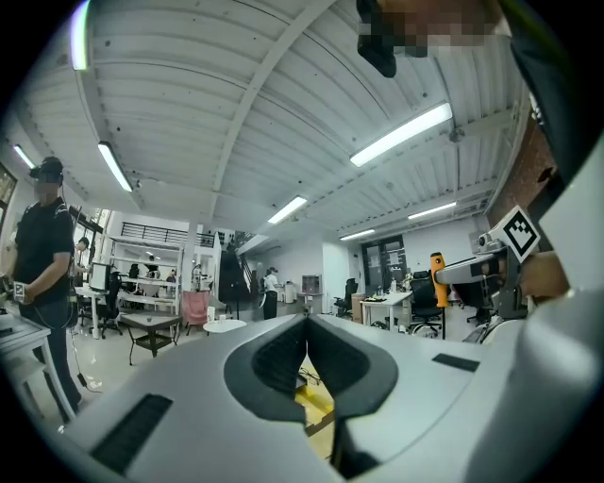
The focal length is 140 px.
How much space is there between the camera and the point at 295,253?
5.402 meters

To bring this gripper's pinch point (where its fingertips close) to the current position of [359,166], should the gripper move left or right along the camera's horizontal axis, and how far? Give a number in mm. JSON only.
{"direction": "right", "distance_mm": 669}

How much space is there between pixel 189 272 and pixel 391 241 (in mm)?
6812

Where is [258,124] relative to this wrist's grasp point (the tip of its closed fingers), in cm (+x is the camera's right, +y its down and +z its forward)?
(-57.0, -147.8, 126.7)

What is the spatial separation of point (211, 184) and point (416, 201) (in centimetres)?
475.1

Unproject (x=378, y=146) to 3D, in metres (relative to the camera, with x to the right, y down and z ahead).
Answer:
(0.815, -1.076, 1.302)

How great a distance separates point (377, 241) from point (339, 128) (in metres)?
5.143

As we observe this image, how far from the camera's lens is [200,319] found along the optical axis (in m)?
2.570

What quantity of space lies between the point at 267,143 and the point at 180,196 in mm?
2488

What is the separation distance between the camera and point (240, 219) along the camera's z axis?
4.031 meters

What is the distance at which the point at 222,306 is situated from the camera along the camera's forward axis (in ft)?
8.885

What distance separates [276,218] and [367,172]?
2.009 meters

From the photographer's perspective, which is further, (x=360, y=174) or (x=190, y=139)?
(x=360, y=174)

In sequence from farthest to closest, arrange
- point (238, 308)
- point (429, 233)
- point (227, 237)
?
point (227, 237)
point (429, 233)
point (238, 308)

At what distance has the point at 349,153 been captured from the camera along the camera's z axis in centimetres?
184.6

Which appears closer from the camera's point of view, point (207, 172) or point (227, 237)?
point (207, 172)

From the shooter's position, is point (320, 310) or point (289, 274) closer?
point (320, 310)

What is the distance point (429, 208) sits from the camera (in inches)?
117.45

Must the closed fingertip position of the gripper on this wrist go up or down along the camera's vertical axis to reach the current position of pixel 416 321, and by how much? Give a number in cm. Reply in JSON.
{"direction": "down", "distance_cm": 176.1}

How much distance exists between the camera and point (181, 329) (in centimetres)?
225.2

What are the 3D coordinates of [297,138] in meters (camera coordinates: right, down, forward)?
(-0.095, -1.372, 1.608)

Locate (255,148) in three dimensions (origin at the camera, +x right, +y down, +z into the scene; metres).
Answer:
(-0.692, -1.327, 1.718)

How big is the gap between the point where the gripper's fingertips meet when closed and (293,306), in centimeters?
524.4

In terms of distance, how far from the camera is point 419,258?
177.97 inches

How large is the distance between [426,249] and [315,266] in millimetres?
4180

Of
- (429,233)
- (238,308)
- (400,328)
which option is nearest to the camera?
(400,328)

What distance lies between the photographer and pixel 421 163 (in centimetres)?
187.7
